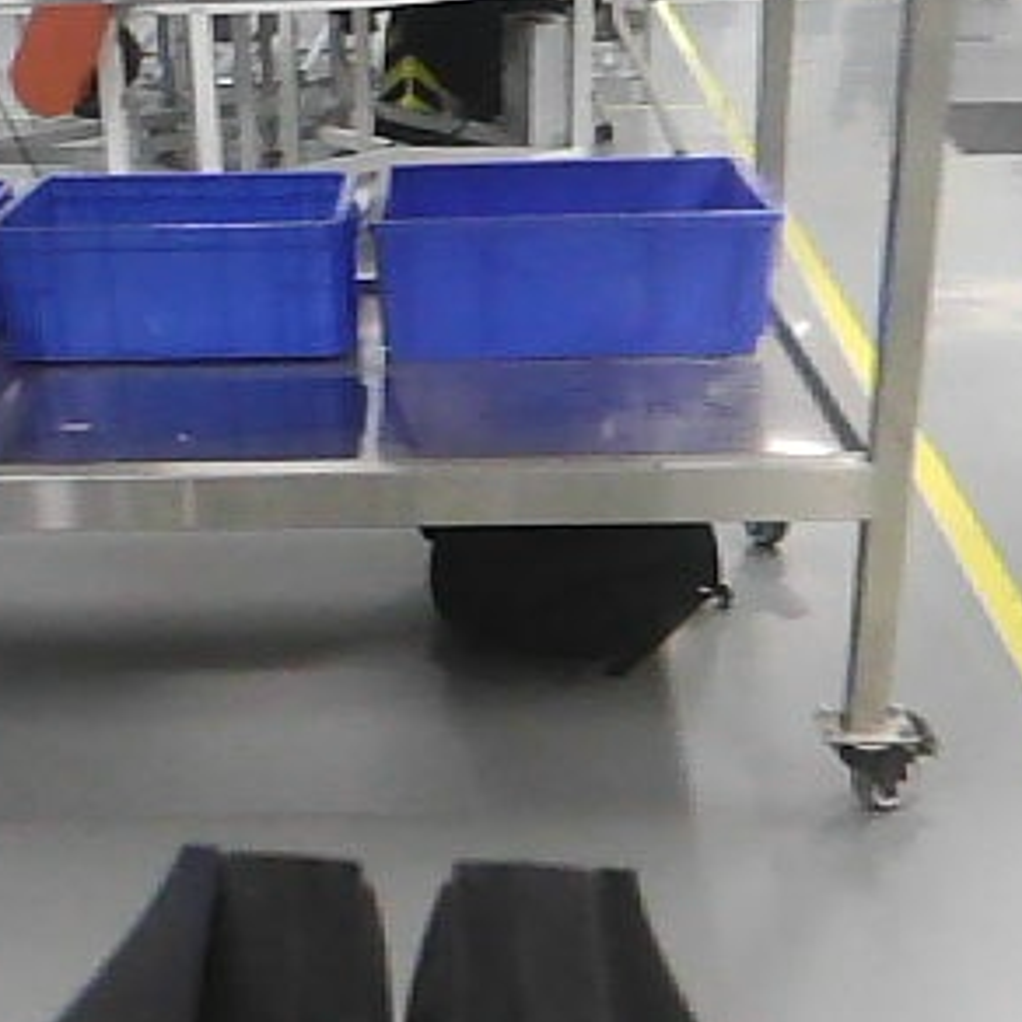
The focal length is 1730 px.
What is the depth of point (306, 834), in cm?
184.0
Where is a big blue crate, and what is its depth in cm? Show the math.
Location: (610, 253)
Opposite edges: (379, 262), (771, 254)
Span in pixels = sqrt((771 - 379)^2 + (262 - 254)^2) = 392 px
Real span: about 43.5 cm
Distance from the camera = focal length * real span / span in pixels = 1730 * 43.5 / 392 = 192.0 cm
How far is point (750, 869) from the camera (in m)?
1.751
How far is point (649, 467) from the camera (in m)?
1.665
